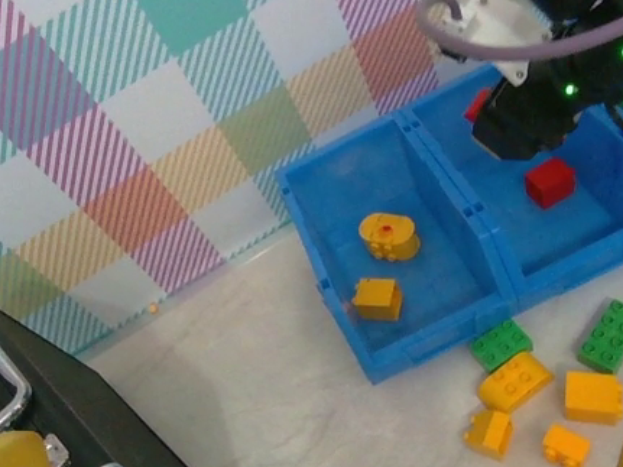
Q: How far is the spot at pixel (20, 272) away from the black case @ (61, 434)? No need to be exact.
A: 32 centimeters.
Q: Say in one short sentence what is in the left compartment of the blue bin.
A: Two yellow toy pieces are in the left compartment of the blue bin.
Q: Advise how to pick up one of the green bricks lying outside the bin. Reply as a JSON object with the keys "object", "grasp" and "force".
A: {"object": "green brick", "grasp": "close the jaws on two opposite flat sides from above", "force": "gentle but firm"}
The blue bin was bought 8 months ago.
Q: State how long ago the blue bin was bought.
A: 8 months ago
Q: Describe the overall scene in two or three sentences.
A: A blue divided bin sits on a pale surface, with toy bricks inside it and more scattered in front of it. A colorful checked and striped pattern covers the area behind the bin. Part of a dark gripper reaches in from the upper right, and a black object with a metal fitting is at the lower left.
